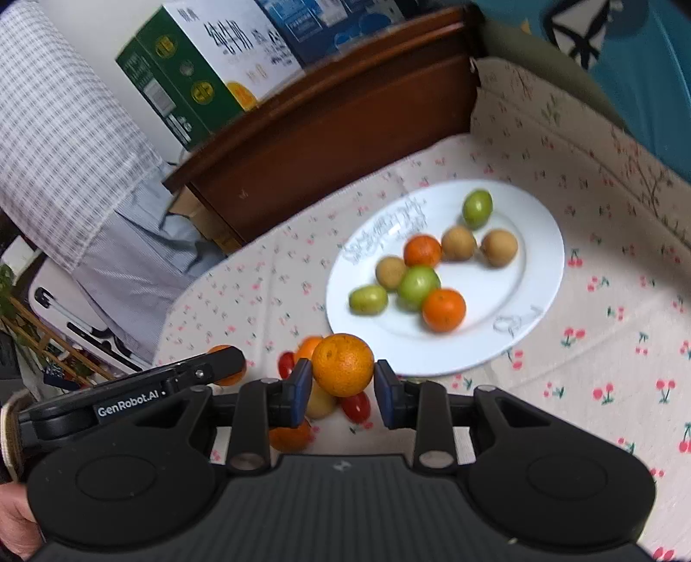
Is there more horizontal room between the white plate at column 509, row 299 and the left edge of the photo than between it and the right edge?
Yes
Suppose you stand behind the camera facing the same way. Which shoulder, left or right, is the white plate at column 509, row 299 closer to?
Right
Suppose the cherry tomato at column 356, row 407 and the orange fruit at column 341, row 362 were shifted, keeping their distances from the camera, so it looked straight through both. Which would be in front, the cherry tomato at column 356, row 407 or the orange fruit at column 341, row 362?
The orange fruit
